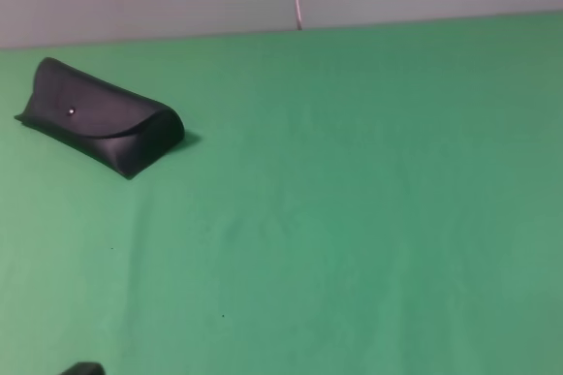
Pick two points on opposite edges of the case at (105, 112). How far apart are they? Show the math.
True size ≈ 6.9 cm
Endpoints: (87, 154), (117, 86)
Apparent size = sqrt((117 - 87)^2 + (154 - 86)^2) = 74 px
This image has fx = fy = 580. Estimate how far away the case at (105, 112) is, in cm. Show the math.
Distance from the camera = focal length * true size / apparent size = 580 * 6.9 / 74 = 54.1 cm
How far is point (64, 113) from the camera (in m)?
0.553
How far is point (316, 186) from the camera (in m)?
0.499
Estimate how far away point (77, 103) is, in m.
0.550
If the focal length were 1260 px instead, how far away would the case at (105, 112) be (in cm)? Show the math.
Distance from the camera = focal length * true size / apparent size = 1260 * 6.9 / 74 = 117.5 cm
